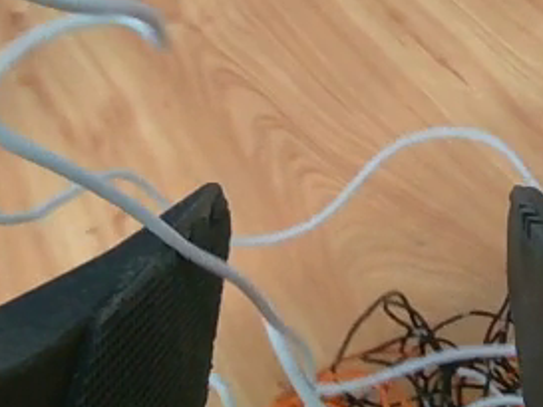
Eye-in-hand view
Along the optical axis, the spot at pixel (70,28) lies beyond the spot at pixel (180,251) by thirty-eight centimetres.
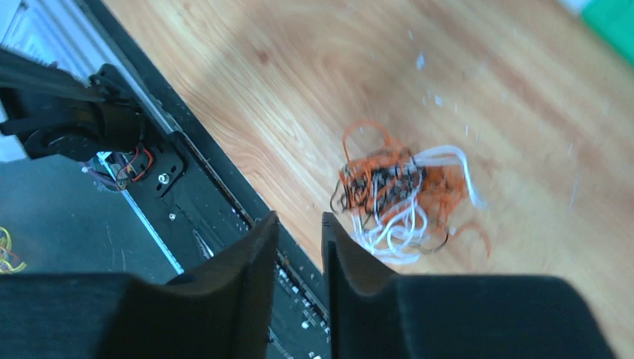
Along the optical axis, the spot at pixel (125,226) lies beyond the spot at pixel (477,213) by sixteen centimetres.
